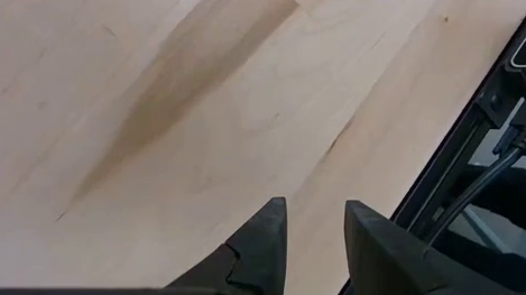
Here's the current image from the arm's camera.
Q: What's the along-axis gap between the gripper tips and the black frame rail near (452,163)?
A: 83 mm
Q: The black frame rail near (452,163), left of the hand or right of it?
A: right
